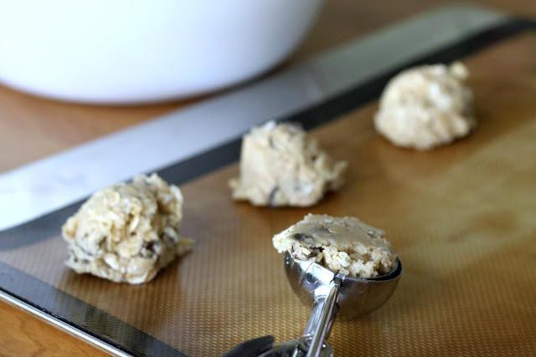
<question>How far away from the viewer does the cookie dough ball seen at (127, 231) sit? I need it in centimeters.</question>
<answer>40.8 cm</answer>
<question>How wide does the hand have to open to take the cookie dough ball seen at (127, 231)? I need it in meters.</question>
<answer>0.050 m</answer>
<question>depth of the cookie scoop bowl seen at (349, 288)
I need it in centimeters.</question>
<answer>37.5 cm</answer>
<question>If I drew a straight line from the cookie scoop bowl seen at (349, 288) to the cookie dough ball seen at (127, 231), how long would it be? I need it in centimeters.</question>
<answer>9.2 cm</answer>
